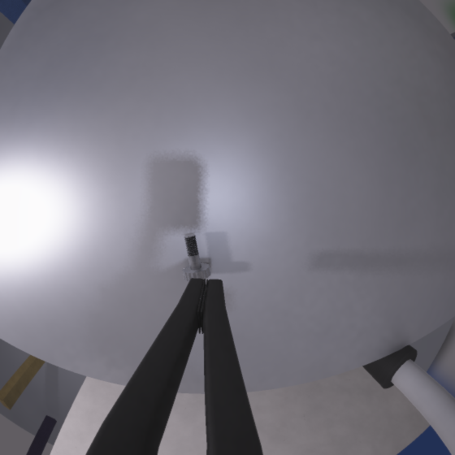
Input: How much lateral travel brings the tool tip in line with the bolt?
Output: Left 1.1 centimeters
Input: How much lateral travel brings the tool tip in line with the spot at pixel (x=42, y=129)?
[a] right 15.0 centimeters
[b] left 15.0 centimeters
Output: [b] left 15.0 centimeters
Input: How much lateral travel brings the tool tip in line with the spot at pixel (x=377, y=314)?
[a] left 19.2 centimeters
[b] right 19.2 centimeters
Output: [b] right 19.2 centimeters
